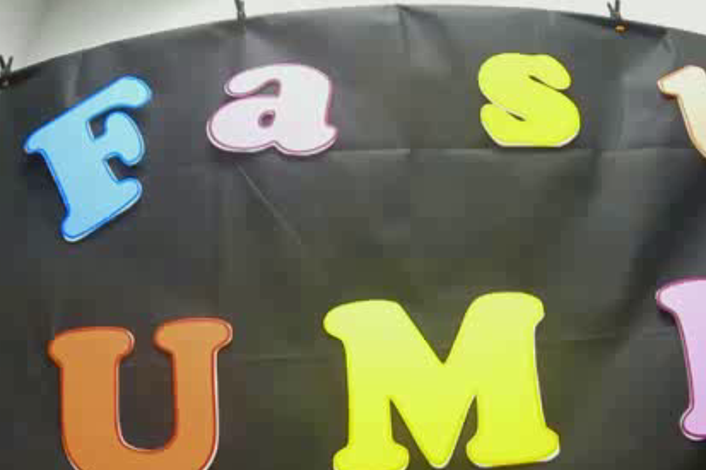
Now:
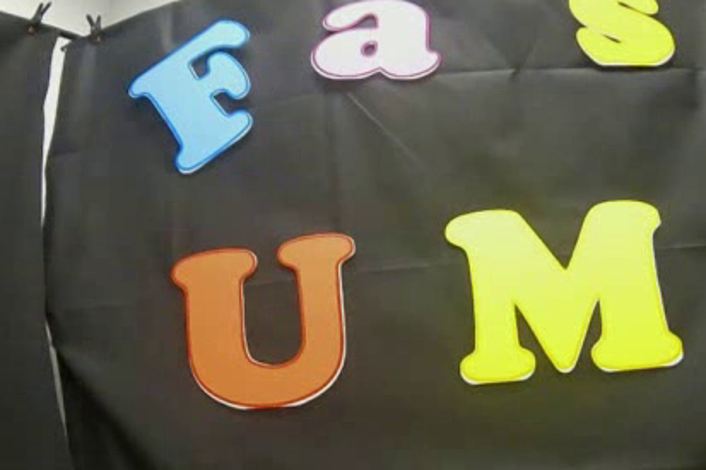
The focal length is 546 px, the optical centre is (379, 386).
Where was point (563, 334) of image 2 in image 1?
[438, 429]
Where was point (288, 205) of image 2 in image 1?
[169, 285]
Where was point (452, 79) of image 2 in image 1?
[346, 157]
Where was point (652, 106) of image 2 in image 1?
[548, 190]
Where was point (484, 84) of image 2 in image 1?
[378, 163]
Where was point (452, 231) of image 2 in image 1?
[331, 321]
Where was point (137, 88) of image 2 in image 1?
[32, 143]
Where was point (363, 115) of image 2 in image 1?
[252, 192]
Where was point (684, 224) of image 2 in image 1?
[569, 316]
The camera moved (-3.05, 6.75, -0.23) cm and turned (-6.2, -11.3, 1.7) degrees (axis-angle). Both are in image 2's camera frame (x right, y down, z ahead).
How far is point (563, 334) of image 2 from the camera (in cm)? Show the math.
Match in image 1: (438, 429)
Lens distortion: too large to triangulate
Depth ≈ 77.4 cm
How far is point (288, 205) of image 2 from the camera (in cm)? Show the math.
Match in image 1: (169, 285)
Lens distortion: too large to triangulate
Depth ≈ 82.7 cm
